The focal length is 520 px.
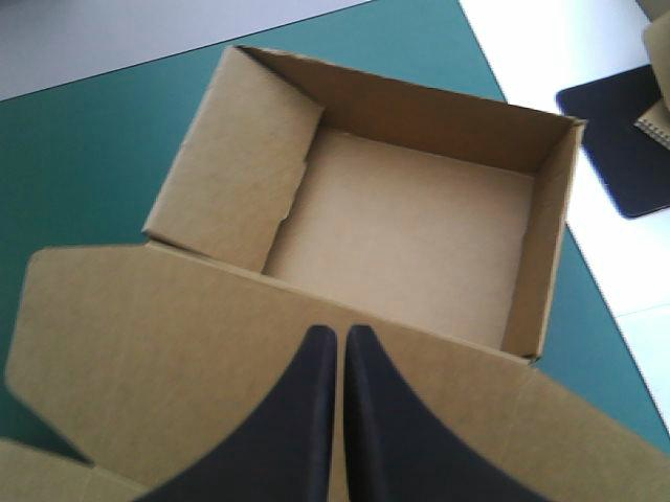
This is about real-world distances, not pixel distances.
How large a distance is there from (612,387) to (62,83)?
622 millimetres

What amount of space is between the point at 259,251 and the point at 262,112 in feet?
0.386

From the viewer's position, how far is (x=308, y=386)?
0.090m

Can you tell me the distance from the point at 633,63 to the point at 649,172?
0.409ft

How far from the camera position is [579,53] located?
0.543 meters

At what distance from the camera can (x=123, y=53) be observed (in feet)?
1.948

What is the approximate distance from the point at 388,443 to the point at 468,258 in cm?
39.6

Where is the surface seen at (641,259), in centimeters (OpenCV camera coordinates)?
(26.9, 2.9, 45.6)

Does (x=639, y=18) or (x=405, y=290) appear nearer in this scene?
(x=405, y=290)

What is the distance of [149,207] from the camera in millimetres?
510

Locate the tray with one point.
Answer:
(419,225)

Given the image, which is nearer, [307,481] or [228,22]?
[307,481]

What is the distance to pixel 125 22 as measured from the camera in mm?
612

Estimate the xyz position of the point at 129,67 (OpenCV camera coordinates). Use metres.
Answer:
(-0.227, -0.178, 0.581)

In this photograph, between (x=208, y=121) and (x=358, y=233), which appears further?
(x=358, y=233)

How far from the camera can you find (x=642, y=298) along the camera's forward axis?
442 mm

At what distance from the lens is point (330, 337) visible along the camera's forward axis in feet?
0.362

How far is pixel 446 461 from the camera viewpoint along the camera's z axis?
69mm
